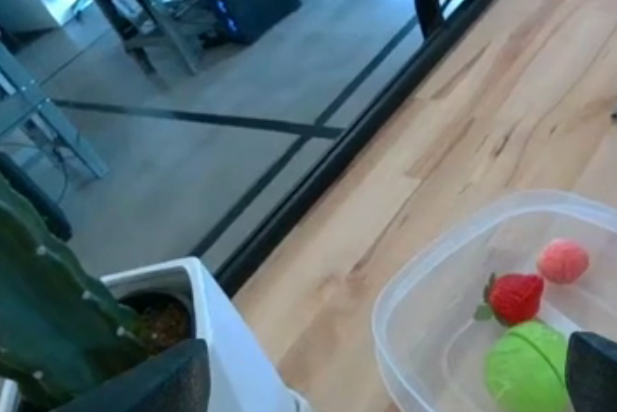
[request] Would a gripper entering from the right border of the photo reach the pink toy sooner than one entering from the left border?
[reply] Yes
[request] Between saying the small red strawberry near x=515, y=290 is on the photo's right and saying it is on the photo's left, which is the mistake, the first or the second?
[reply] The second
[request] If this photo were rotated 180 degrees, would the pink toy end up right of centre?
[reply] No
[request] If this photo were mirrored horizontally, on which side of the gripper would the green ball appear, left or right?
[reply] Left
[request] After mirroring the image top-to-bottom, is the green ball on the right or left side?
[reply] Right
